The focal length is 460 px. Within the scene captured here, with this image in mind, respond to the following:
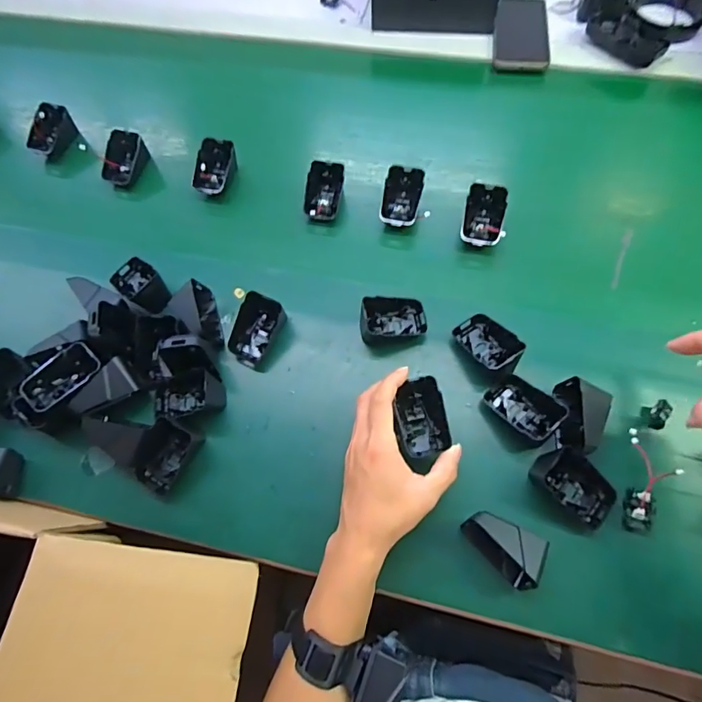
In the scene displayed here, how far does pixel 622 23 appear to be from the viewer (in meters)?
0.643

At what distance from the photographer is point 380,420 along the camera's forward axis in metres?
0.381

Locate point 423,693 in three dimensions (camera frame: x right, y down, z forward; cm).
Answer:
(7.0, 33.5, 44.8)

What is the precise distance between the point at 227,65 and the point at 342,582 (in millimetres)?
995

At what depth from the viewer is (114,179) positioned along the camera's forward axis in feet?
1.937

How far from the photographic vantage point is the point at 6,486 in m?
0.448

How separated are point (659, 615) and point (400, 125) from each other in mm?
946

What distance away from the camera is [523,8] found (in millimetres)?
699

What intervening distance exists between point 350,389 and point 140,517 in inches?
10.95

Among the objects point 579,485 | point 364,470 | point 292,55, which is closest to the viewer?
point 364,470

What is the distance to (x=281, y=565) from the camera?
42.3 centimetres

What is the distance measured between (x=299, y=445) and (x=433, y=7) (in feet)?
1.987

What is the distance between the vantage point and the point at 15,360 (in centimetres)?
46.8

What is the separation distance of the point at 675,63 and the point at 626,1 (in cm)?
12.4

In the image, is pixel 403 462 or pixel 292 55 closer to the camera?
pixel 403 462

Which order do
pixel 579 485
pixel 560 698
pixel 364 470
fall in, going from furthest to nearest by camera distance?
pixel 560 698 → pixel 579 485 → pixel 364 470

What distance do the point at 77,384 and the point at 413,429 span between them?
327mm

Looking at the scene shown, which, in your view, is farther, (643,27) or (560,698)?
(643,27)

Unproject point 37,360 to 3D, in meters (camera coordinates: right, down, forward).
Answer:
(-0.326, 0.010, 0.476)

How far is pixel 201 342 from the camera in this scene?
17.53 inches

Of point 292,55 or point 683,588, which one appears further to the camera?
point 292,55

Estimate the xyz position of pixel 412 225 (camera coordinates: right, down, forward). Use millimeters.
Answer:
(74, -151, 549)

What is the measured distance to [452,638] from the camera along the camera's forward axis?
485 millimetres
